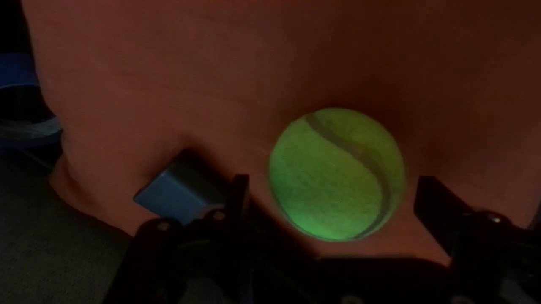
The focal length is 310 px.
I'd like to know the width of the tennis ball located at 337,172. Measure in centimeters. Probably around 5.7 centimeters.
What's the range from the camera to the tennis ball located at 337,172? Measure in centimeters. The camera is 12.1 centimeters from the tennis ball located at 337,172.
